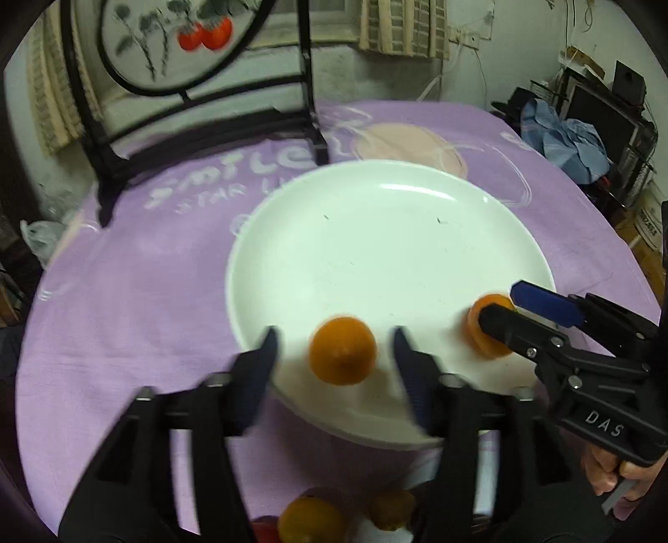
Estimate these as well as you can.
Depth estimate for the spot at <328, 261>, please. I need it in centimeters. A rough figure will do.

21 cm

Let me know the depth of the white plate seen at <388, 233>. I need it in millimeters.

226 mm

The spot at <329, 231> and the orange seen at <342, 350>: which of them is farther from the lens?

the spot at <329, 231>

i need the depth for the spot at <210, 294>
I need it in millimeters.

192 mm

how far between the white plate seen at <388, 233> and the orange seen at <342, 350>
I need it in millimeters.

133 mm

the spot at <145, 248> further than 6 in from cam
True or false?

true

